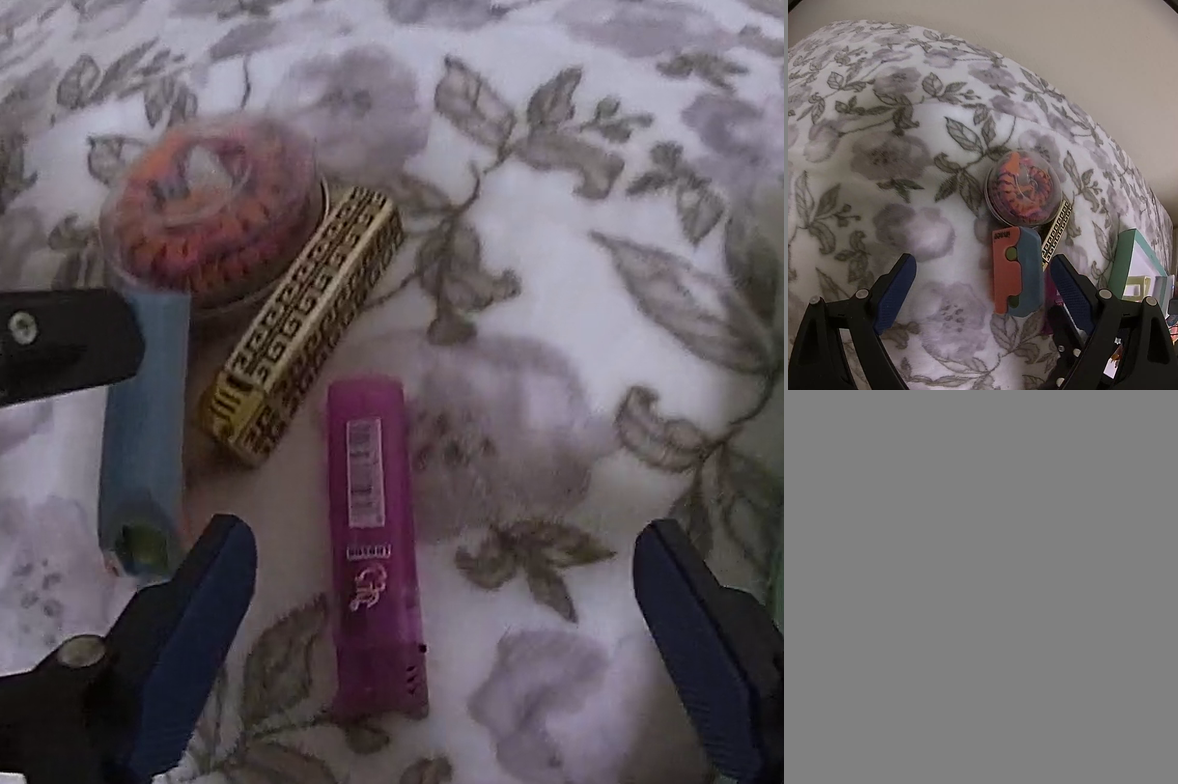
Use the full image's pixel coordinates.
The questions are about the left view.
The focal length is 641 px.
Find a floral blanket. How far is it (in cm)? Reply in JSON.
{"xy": [532, 121], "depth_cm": 21.0}
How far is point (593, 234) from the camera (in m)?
0.185
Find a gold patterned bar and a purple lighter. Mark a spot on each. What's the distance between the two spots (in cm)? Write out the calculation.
Gold patterned bar: pixel (304, 339), depth ≈ 15.7 cm
Purple lighter: pixel (373, 547), depth ≈ 13.7 cm
Difference in the image plane ≈ 5.0 cm
Depth difference = 15.7 - 13.7 = 2.0 cm
Total distance = √(difference in the image plane² + depth difference²) = √(5.0² + 2.0²) = 5.4 cm
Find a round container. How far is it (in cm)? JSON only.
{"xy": [210, 215], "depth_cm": 17.4}
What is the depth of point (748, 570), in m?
0.134
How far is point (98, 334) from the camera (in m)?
0.103
